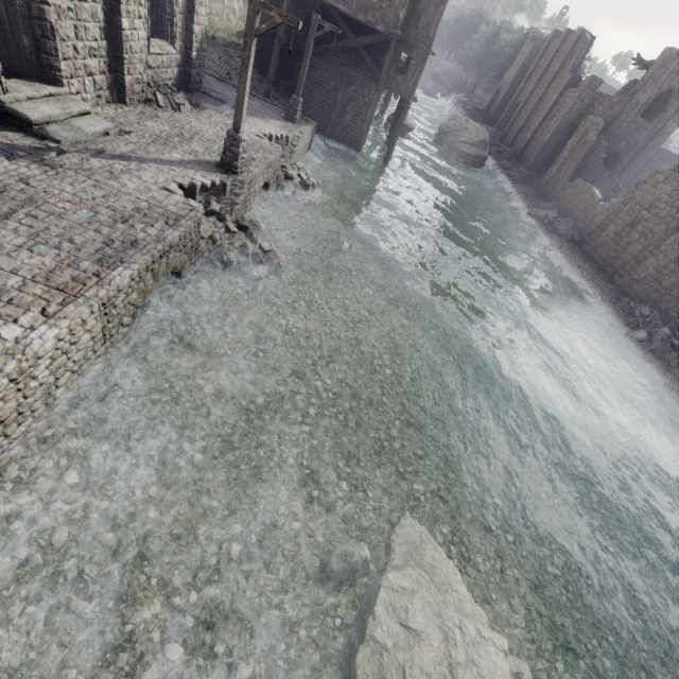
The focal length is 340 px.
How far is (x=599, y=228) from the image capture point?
26.5 m

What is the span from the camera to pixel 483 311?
54.9 feet

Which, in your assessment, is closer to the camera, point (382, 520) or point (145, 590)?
point (145, 590)

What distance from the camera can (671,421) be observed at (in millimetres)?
14727

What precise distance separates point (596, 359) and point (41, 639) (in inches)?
829

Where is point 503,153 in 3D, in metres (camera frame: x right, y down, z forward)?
(20.90, -23.74, 43.28)

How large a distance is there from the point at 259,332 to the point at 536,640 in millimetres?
9647

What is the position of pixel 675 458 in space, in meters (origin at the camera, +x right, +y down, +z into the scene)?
(13.01, 4.63, 13.16)

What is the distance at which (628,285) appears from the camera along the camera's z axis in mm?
22812

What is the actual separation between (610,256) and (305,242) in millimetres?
23811

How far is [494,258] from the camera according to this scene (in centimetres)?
2244

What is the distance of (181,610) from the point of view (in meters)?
5.37

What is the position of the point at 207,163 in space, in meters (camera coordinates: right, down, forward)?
(-4.72, -6.28, 12.14)

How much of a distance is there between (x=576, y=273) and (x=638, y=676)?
23011 millimetres

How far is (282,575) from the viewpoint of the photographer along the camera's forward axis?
621cm

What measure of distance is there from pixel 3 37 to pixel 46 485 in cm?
1257

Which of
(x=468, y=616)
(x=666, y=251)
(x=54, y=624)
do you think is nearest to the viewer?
(x=54, y=624)

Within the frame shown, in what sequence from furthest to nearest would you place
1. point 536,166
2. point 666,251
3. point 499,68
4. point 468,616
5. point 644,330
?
point 499,68 > point 536,166 > point 666,251 > point 644,330 > point 468,616

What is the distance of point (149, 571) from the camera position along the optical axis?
5504mm

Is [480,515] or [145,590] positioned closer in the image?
[145,590]

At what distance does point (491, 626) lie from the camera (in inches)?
277

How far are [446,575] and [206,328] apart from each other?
8.14 metres

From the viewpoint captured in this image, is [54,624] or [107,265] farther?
[107,265]
